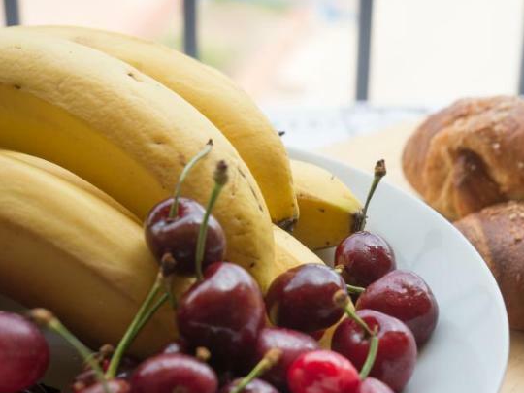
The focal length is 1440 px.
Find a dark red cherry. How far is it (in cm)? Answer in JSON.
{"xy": [223, 315], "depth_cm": 39.2}
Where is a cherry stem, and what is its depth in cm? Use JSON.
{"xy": [91, 363], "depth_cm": 37.0}
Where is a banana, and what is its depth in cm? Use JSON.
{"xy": [37, 121], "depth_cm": 43.1}
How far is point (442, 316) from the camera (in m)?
0.47
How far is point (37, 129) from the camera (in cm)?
43.4
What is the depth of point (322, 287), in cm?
42.3
